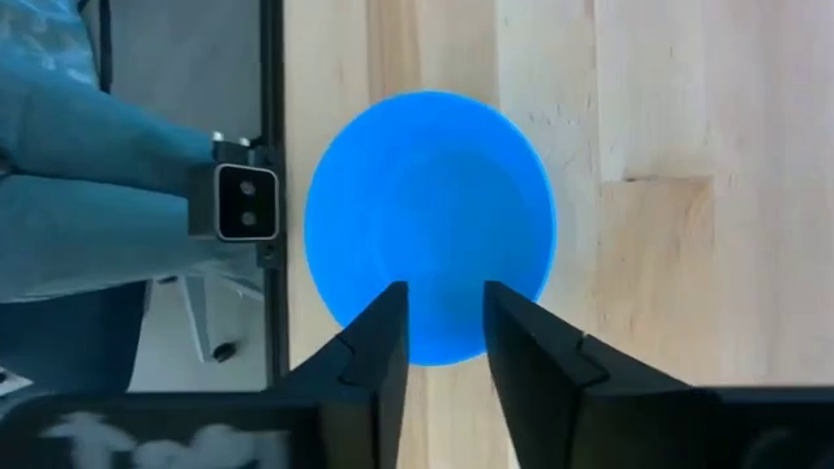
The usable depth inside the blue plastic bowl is 4.3 cm.
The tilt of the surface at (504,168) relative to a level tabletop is 55°.
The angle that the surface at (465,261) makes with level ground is 6°.
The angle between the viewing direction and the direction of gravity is 25°.
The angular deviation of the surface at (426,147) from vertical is 31°.
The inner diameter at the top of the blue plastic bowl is 10.9 cm.
